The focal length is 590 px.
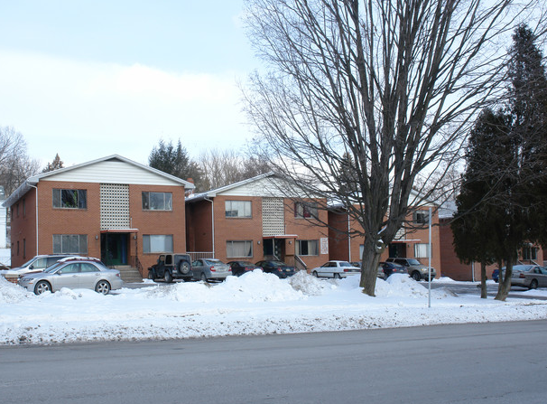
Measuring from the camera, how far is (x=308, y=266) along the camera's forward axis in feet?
155

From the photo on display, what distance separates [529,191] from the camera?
21627 mm

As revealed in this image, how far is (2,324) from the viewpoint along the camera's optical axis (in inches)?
505

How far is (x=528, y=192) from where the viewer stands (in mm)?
21596

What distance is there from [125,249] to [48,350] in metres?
31.5

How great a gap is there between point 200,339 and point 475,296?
52.3ft

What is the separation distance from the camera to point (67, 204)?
39.2 metres

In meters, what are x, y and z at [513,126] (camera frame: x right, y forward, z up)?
(8.83, 21.74, 2.79)

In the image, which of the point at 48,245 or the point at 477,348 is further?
the point at 48,245

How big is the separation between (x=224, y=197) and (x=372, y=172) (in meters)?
24.0

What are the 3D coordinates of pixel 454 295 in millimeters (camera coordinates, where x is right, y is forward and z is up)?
(7662, 25043, -3936)

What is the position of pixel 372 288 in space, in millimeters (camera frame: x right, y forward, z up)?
(3741, 22399, -3280)

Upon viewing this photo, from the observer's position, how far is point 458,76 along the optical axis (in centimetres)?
1919

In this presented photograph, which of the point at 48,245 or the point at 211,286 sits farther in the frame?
the point at 48,245

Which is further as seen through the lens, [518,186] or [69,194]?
[69,194]

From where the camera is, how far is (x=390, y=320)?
16120 millimetres

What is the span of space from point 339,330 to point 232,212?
30.2 meters

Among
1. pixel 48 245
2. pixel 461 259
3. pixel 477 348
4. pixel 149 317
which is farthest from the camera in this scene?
pixel 48 245

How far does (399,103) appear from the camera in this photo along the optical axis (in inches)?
784

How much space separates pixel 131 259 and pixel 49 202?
670 centimetres

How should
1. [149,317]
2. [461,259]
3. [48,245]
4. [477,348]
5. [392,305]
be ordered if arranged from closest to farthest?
[477,348] → [149,317] → [392,305] → [461,259] → [48,245]

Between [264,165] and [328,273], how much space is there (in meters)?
22.2

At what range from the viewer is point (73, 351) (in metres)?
11.1
